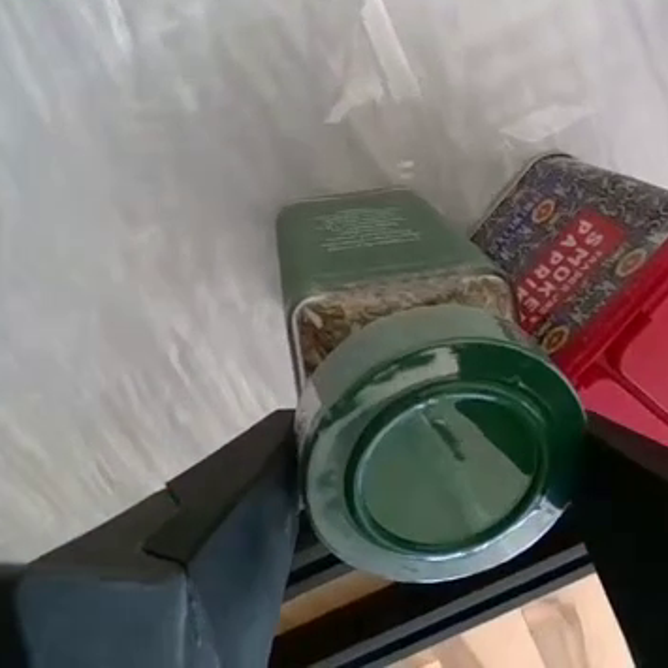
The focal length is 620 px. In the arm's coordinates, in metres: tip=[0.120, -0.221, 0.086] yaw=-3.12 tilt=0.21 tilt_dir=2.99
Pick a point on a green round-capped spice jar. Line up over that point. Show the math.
Green round-capped spice jar: at (439, 414)
Where the gripper would land: (436, 437)
Offset right in the image ≈ -0.005 m
Offset up in the image ≈ 0.014 m
Image right, in the arm's axes = (cos(yaw), sin(yaw)) = (cos(-3.12), sin(-3.12)) = (-1.000, -0.022)
Image up, in the arm's axes = (-sin(yaw), cos(yaw)) = (0.022, -1.000)
Move = offset right · image right + offset up · image up = -0.005 · (-1.000, -0.022) + 0.014 · (0.022, -1.000) = (0.005, -0.014) m
New position = tip + move = (0.120, -0.221) + (0.005, -0.014) = (0.125, -0.235) m
Length of the move = √(0.005² + (-0.014)²) = 0.015 m
Lined up to begin with (within 0.02 m)? 0.015 < 0.02, so yes
